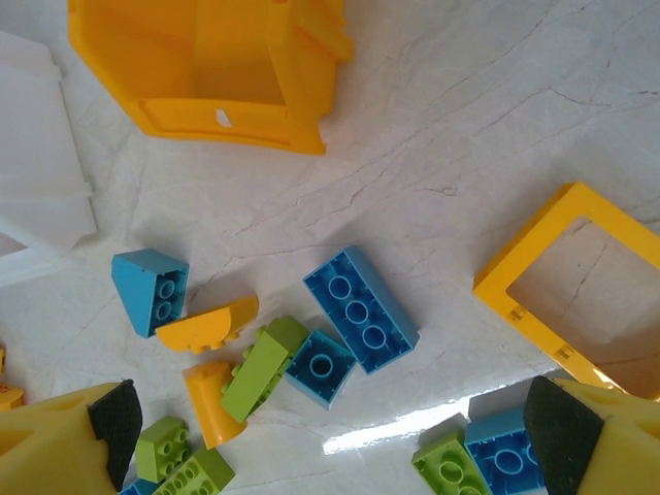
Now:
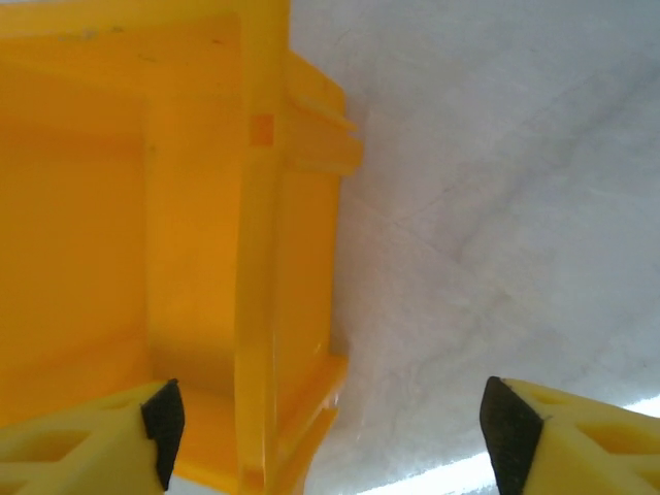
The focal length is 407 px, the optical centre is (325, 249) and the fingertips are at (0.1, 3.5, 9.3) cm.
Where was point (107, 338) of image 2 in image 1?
[164, 42]
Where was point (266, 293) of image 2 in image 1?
out of view
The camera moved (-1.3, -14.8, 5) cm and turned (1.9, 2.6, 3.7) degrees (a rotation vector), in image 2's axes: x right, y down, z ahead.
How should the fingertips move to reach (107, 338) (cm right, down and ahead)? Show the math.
Match in image 1: (164, 42)
Lens distortion: small
Corrected for the turn = (164, 42) rotated by (-1.9, -2.6, -3.7) degrees = (132, 66)
Disparity in y = 66 − 338 = -272 px
Pixels from centre = 66 − 249 = -183 px
Depth = (focal length × move down − pixels from centre × move ahead) ÷ disparity = (407 × (-14.8) − (-183) × 5) ÷ (-272) = (-6023.6 − (-915)) ÷ (-272) = -5108.6 ÷ (-272) = 18.8 cm
Right of the camera ≈ -10.2 cm
Down from the camera ≈ 4.2 cm
Offset = (right, down, depth) − fingertips = (-10.2, 4.2, 18.8) − (0.1, 3.5, 9.3) = (-10.3, 0.7, 9.5) cm
Would closing now pinch that exact spot? no
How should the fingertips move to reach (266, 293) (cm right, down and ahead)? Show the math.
Match in image 1: out of view, so can't triangulate
Estimated depth ≈ 9.7 cm
Right of the camera = (x − centre x) × depth ÷ focal length = (266 − 325) × 9.7 ÷ 407 = -1.4 cm
Down from the camera = (y − centre y) × depth ÷ focal length = (293 − 249) × 9.7 ÷ 407 = 1.0 cm
Offset = (right, down, depth) − fingertips = (-1.4, 1.0, 9.7) − (0.1, 3.5, 9.3) = (-1.5, -2.5, 0.4) cm
Would closing now pinch that exact spot? no
